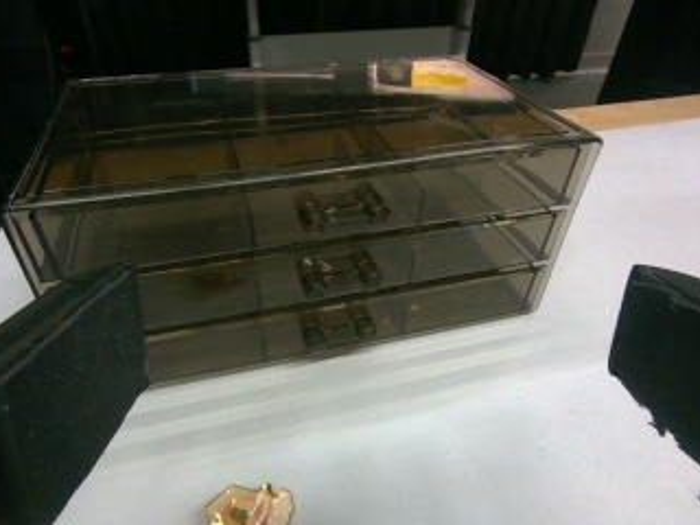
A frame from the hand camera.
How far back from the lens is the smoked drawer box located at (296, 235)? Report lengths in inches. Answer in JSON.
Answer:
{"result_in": 7.6}
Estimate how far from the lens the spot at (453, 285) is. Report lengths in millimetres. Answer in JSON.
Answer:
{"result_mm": 239}
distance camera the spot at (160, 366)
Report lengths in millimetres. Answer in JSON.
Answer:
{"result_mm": 215}
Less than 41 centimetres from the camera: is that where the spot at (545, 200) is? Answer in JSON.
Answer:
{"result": true}
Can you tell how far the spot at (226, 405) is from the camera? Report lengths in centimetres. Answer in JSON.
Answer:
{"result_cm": 21.7}
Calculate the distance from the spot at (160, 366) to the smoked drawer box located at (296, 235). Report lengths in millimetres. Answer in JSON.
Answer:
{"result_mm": 91}
